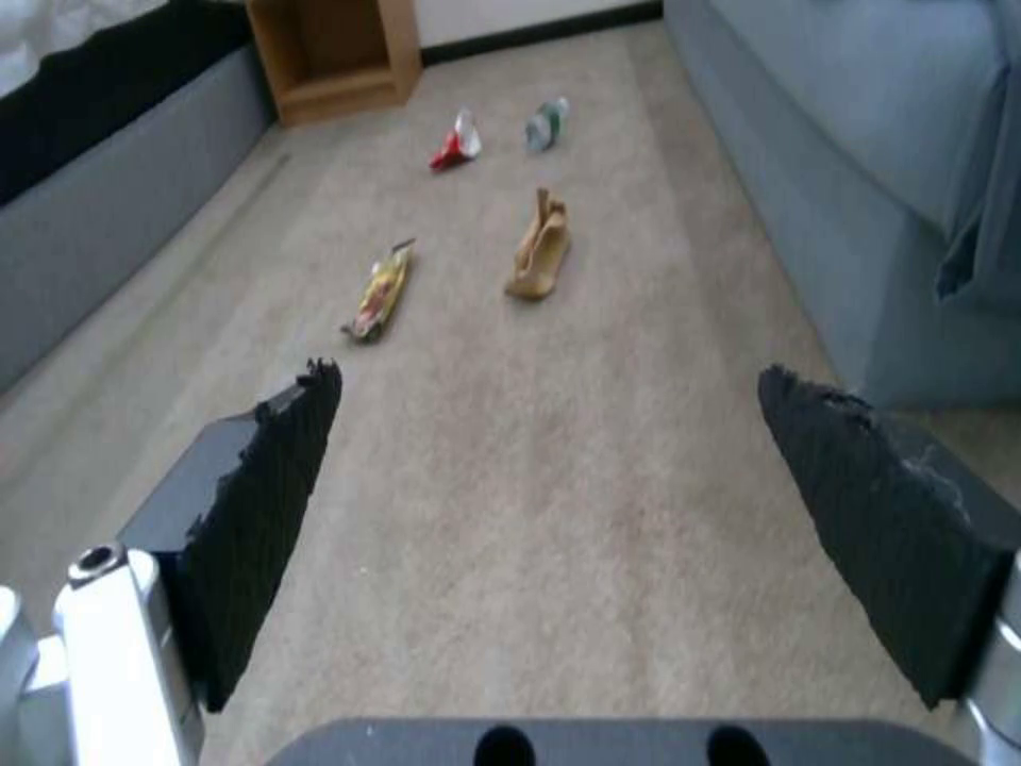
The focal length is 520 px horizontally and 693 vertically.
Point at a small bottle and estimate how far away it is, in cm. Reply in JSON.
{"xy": [544, 129], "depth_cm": 110.9}
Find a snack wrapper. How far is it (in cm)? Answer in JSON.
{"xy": [388, 278], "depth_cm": 86.3}
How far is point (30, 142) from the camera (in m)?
0.93
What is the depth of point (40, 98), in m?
0.95
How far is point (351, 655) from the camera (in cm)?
46.5
